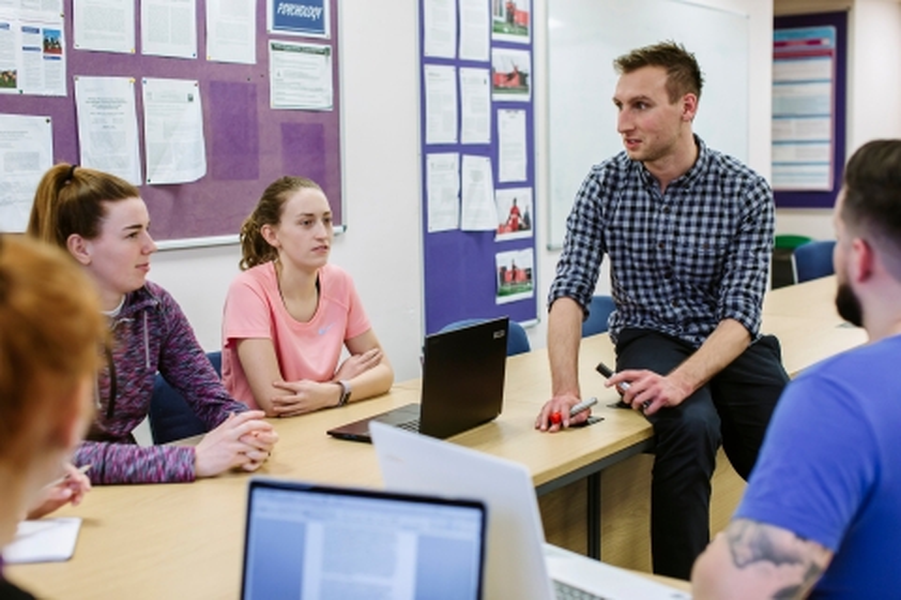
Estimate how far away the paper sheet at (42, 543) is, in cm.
166.4
